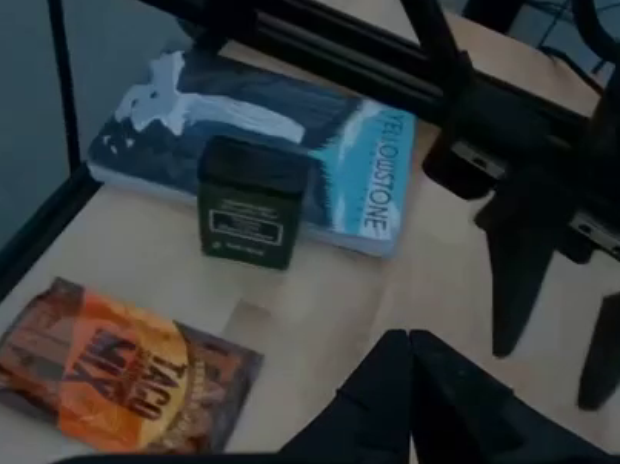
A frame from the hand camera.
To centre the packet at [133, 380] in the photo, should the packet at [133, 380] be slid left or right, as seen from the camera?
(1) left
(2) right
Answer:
(2)
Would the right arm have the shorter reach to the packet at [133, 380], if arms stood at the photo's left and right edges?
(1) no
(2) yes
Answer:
(1)
